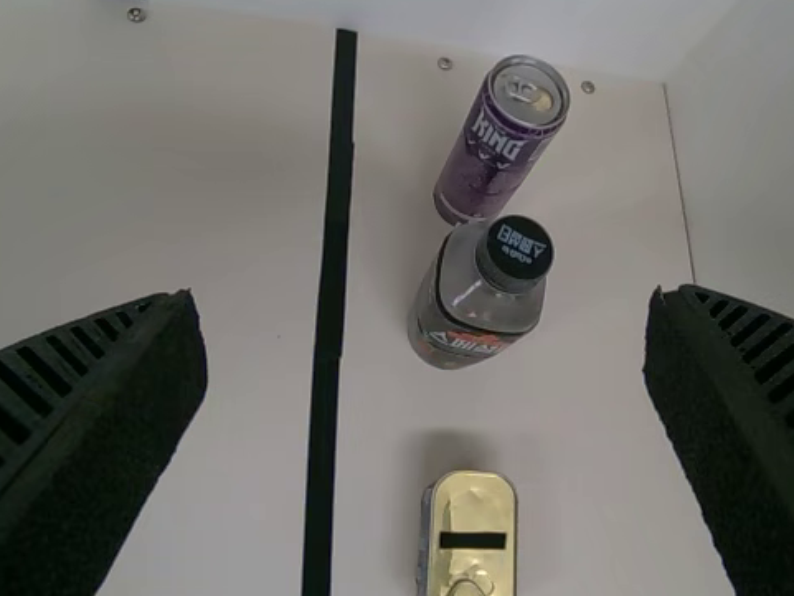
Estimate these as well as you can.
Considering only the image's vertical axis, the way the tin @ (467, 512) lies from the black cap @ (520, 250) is down.
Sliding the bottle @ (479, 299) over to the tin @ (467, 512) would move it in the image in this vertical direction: down.
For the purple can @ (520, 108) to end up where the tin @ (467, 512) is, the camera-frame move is 3.3 centimeters to the left, 25.2 centimeters down and 0.6 centimeters forward.
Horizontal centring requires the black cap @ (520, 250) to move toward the left.
